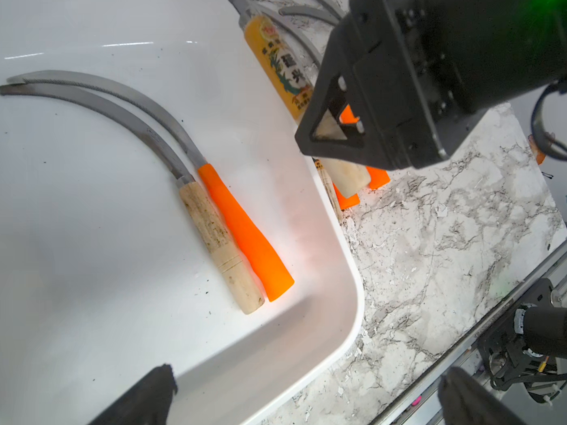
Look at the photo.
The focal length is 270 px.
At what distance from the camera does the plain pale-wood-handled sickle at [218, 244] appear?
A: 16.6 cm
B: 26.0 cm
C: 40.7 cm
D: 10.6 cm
B
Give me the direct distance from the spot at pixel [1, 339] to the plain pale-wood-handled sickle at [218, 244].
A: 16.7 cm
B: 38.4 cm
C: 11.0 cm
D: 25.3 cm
A
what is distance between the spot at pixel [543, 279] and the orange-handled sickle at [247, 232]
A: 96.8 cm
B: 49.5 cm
B
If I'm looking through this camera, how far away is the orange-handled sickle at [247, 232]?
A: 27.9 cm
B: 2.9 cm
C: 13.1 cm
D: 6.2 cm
A
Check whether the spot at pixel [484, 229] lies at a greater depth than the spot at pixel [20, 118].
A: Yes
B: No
A
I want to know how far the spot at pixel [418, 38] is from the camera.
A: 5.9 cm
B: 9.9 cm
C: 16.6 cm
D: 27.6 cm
B
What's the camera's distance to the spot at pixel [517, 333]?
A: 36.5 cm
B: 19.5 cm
A
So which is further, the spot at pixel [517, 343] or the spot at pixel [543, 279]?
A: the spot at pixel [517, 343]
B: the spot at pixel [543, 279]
B
